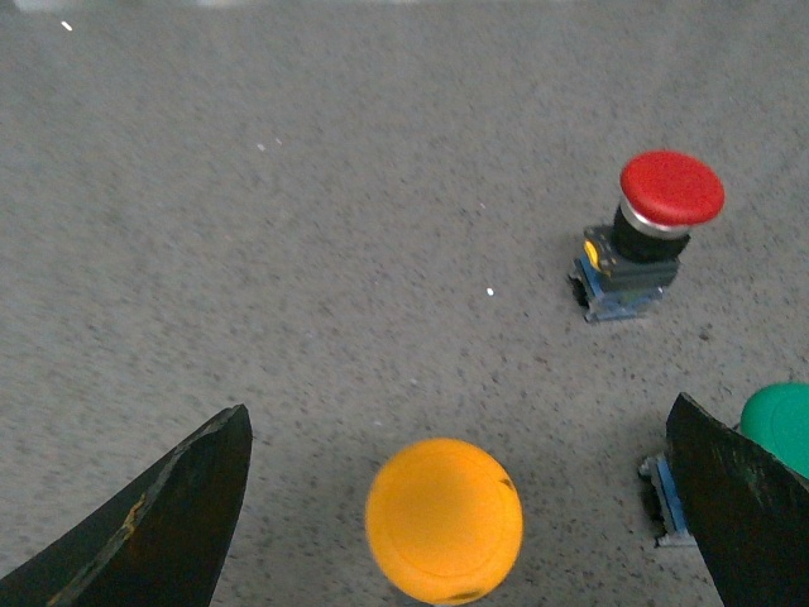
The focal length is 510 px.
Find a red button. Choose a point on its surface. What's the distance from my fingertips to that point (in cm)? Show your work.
Where the fingertips would meet: pixel (448, 417), depth ≈ 10.2 cm
Red button: pixel (670, 186), depth ≈ 19.3 cm
Ahead = object depth − fingertip depth = 19.3 − 10.2 = 9.1 cm
Right of the fingertips ≈ 9.4 cm
Down from the fingertips ≈ -6.9 cm
Straight-line distance = √(ahead² + right² + down²) = √(9.1² + 9.4² + (-6.9)²) = 14.8 cm
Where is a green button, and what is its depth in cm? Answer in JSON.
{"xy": [776, 411], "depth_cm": 13.9}
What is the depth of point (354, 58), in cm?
38.5
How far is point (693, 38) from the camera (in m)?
0.413
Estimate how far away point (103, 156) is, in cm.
31.4
